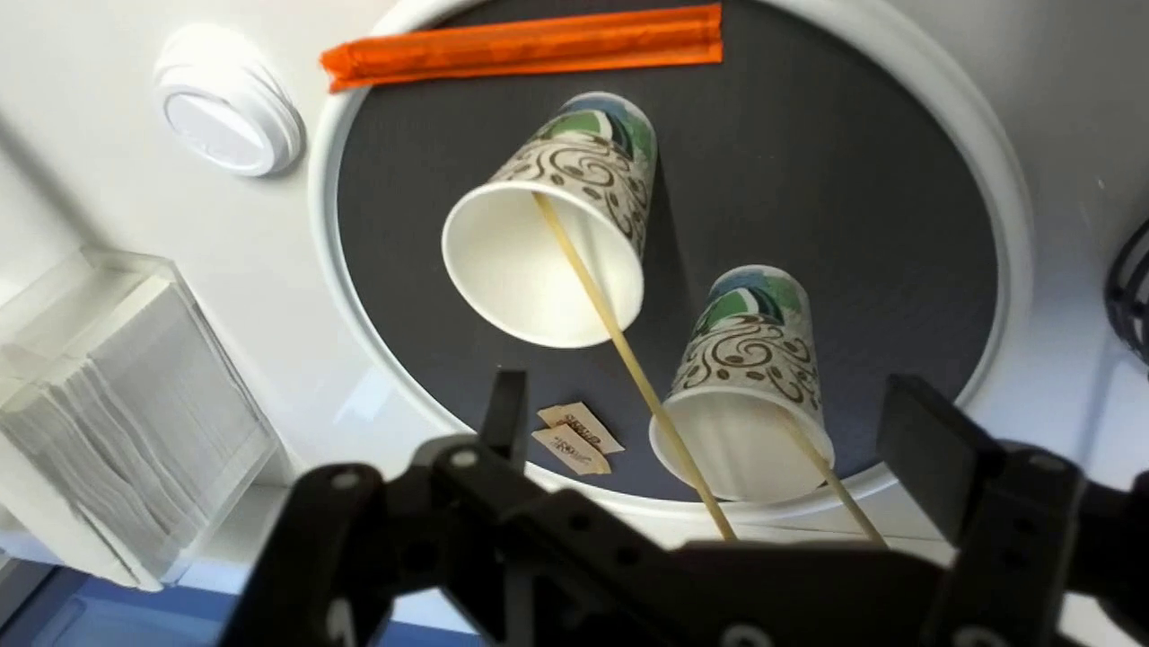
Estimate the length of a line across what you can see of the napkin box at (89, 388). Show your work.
Physical size ≈ 28.6 cm
Edge pixels: (29, 288), (189, 556)
Size in pixels = √((189 − 29)² + (556 − 288)²) = 312 px
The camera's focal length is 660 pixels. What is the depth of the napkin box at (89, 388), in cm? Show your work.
Depth = focal length × physical size / size in pixels = 660 × 28.6 / 312 = 60.5 cm
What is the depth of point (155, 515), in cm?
60.6
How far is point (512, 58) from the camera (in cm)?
32.3
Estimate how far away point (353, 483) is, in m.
0.10
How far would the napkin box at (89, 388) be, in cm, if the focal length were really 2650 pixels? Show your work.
Depth = focal length × physical size / size in pixels = 2650 × 28.6 / 312 = 242.9 cm
